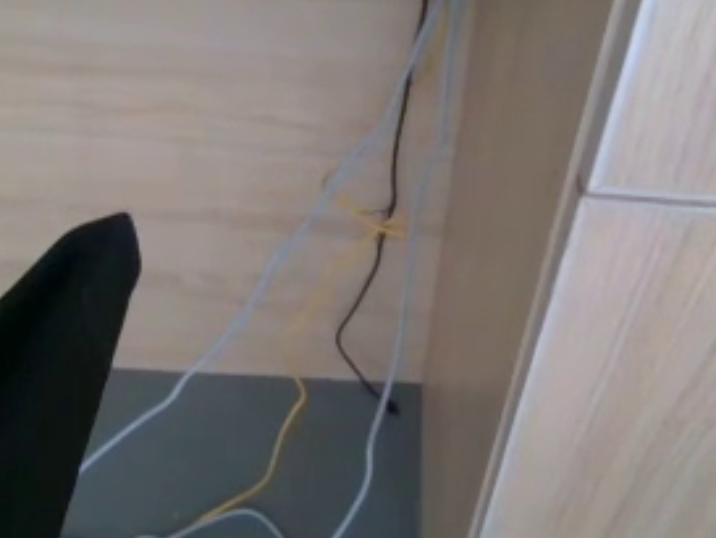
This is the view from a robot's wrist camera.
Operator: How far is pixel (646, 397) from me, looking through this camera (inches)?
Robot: Approx. 18.5 in.
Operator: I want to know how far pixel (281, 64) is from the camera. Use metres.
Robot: Approx. 1.013 m.
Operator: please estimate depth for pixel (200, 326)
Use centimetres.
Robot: Approx. 136.6 cm.
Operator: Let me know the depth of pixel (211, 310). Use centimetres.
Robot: Approx. 133.6 cm.
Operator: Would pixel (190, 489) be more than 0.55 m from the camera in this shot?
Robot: Yes.
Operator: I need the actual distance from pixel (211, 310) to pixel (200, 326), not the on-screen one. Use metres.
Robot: Approx. 0.044 m.
